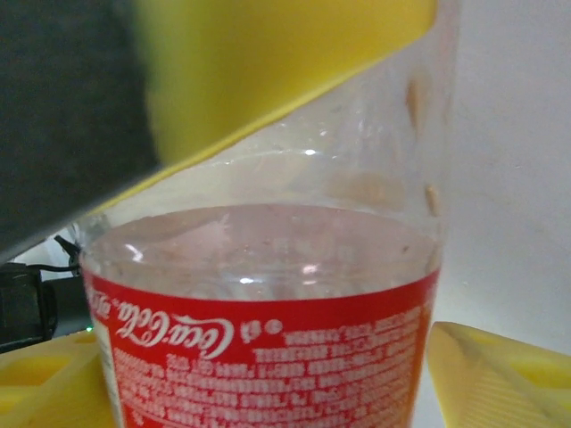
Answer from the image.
I want to know the distance between the gripper fingertips and the red label seen at (268, 358).
0.044 m
